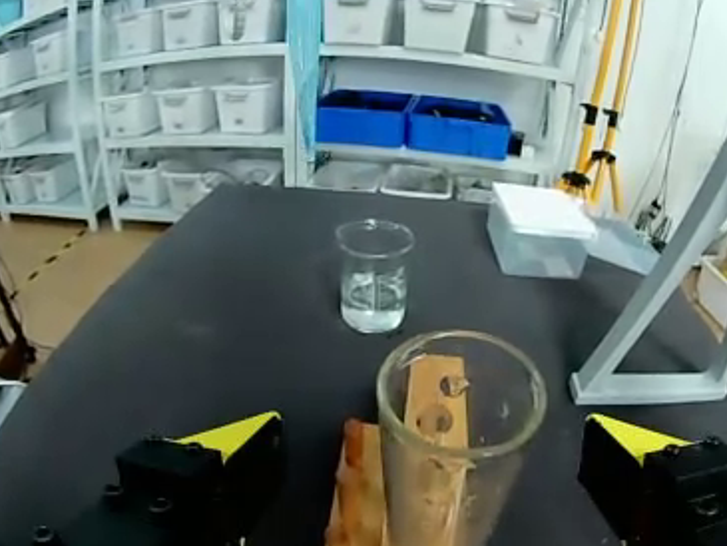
- Compute the depth of the point at x=389, y=90 in camera coordinates.
- Roughly 2.1 m from the viewpoint.
- how far away is the point at x=379, y=64 from the camera in this shot
- The depth is 2.0 m.
- From the camera, how far is the point at x=516, y=142?
- I'd say 1.7 m.
- Tell me how far into the scene the point at x=469, y=188 sits, measured from the camera.
- 2.1 m from the camera.
- How far back from the lens is the point at x=694, y=18?
- Approximately 1.5 m.
- Is the gap between the camera and the point at x=576, y=228 smaller than 0.17 m? Yes or no?
- no
